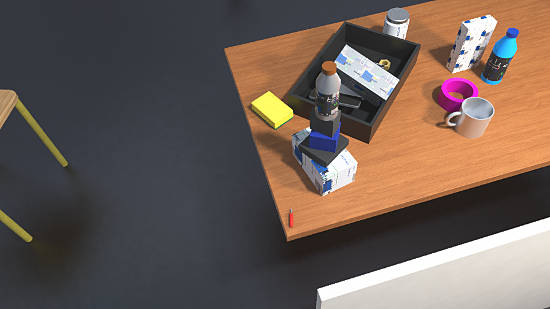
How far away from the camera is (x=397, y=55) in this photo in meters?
1.394

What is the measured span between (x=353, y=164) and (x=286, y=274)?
72.2 centimetres

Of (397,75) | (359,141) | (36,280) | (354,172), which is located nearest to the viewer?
(354,172)

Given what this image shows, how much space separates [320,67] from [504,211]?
1008 mm

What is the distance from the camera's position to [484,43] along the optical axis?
50.55 inches

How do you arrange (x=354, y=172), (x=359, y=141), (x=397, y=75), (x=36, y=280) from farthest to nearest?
(x=36, y=280) → (x=397, y=75) → (x=359, y=141) → (x=354, y=172)

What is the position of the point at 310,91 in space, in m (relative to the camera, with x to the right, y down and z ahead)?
(0.110, -0.198, 1.334)

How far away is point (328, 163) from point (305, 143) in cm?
7.8

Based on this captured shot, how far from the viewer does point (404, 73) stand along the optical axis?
4.130 feet

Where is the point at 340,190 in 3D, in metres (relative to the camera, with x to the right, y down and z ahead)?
(0.171, 0.094, 1.119)

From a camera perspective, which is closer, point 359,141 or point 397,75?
point 359,141

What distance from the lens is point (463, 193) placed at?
70.47 inches

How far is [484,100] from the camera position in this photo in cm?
117.6

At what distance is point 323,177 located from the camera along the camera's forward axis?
1.046m

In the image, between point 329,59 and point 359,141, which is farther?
point 329,59

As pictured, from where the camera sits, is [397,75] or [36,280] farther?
[36,280]

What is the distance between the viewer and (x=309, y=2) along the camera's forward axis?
2.638 metres

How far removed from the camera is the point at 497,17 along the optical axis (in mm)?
1503

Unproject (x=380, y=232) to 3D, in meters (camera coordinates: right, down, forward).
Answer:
(0.422, 0.312, 1.704)

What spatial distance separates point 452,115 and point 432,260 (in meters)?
0.578

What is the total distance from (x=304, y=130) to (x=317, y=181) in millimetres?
142

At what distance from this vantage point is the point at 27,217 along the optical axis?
1831 millimetres

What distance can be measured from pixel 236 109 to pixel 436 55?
1.037 meters
